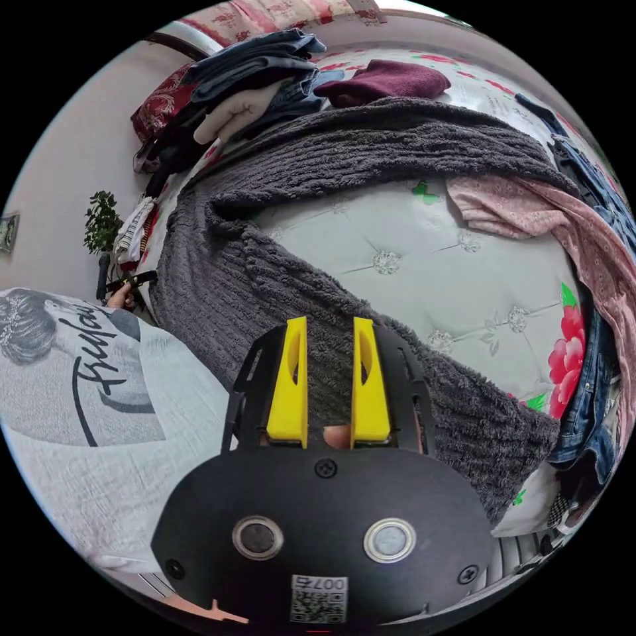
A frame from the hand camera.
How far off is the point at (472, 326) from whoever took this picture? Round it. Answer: 17 cm.
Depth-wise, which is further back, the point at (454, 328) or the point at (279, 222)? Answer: The point at (279, 222).
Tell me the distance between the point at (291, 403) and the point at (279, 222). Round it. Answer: 28 cm.
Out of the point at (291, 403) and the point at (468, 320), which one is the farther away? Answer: The point at (468, 320).
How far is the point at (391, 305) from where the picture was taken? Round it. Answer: 20 cm.
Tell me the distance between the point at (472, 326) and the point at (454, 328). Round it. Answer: 2 cm.
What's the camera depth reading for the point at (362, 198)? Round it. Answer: 22 cm.
